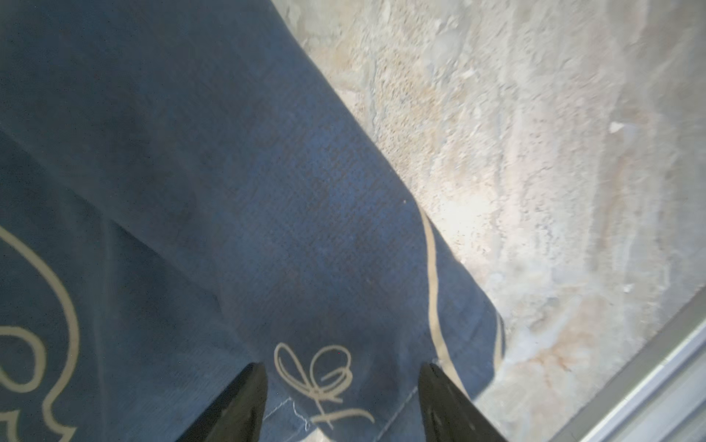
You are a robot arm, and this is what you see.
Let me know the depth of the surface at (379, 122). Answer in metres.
approx. 0.115 m
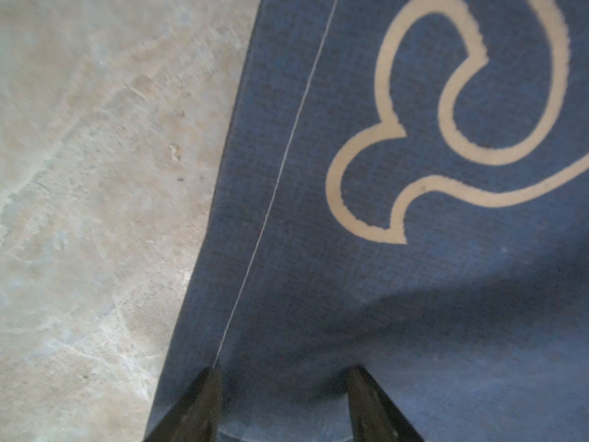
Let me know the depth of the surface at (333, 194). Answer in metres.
approx. 0.078 m
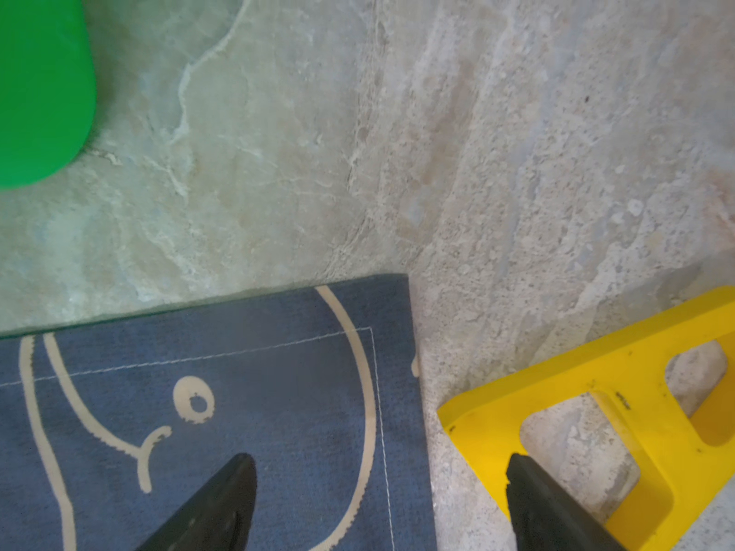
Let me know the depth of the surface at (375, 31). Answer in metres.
approx. 0.121 m
